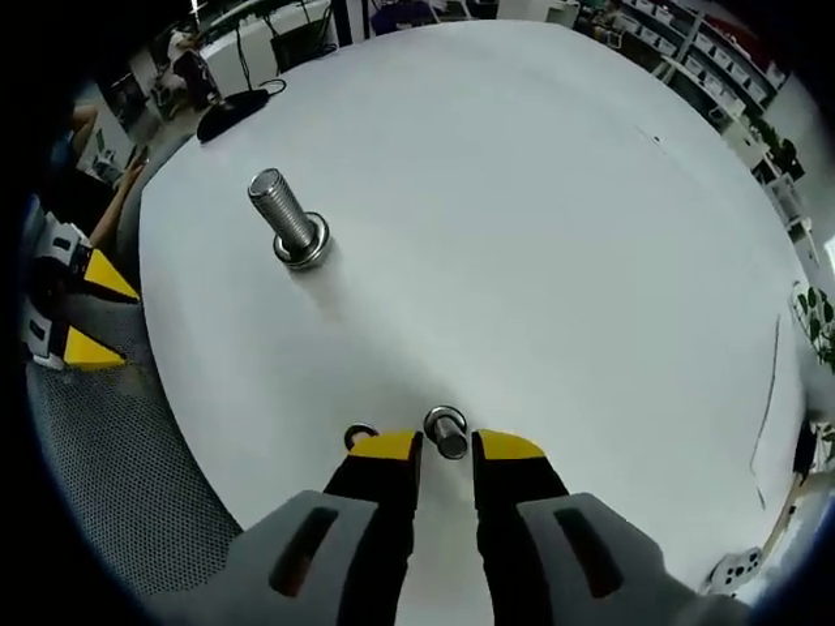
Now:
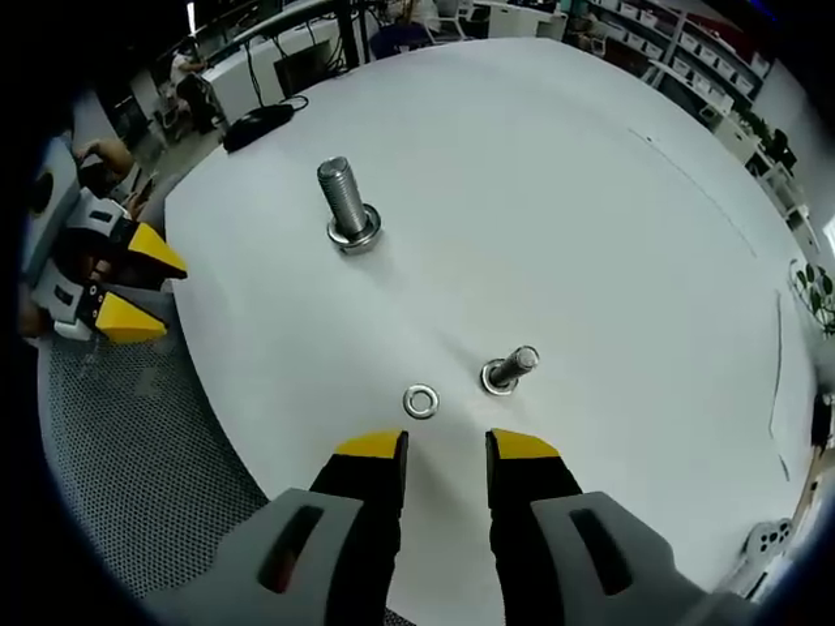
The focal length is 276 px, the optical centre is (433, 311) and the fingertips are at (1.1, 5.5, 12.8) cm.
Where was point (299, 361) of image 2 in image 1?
[251, 388]
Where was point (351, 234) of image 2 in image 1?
[298, 249]
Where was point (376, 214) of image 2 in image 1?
[324, 224]
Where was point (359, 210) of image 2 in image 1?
[303, 223]
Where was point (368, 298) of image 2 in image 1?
[316, 317]
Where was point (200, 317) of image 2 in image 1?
[167, 331]
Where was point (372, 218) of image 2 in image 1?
[319, 229]
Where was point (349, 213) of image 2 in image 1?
[291, 228]
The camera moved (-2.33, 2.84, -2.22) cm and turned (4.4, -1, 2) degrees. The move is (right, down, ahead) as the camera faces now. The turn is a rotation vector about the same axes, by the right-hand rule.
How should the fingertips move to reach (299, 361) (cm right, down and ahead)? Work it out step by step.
Same point in image 1: (251, 388)
Lens distortion: too large to triangulate
Depth ≈ 15.5 cm
Right of the camera ≈ -8.3 cm
Down from the camera ≈ 3.1 cm
From the fingertips = (right, down, depth) − fingertips = (-8.3, 3.1, 15.5) − (1.1, 5.5, 12.8) = (-9.4, -2.4, 2.7) cm
Would the fingertips close on that exact spot? no
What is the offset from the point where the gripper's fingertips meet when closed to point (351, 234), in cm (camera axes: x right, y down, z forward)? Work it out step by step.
Same point in image 1: (298, 249)
Lens distortion: too large to triangulate
Depth ≈ 16.9 cm
Right of the camera ≈ -5.3 cm
Down from the camera ≈ -5.1 cm
From the fingertips = (right, down, depth) − fingertips = (-5.3, -5.1, 16.9) − (1.1, 5.5, 12.8) = (-6.4, -10.6, 4.1) cm
Would the fingertips close on that exact spot? no
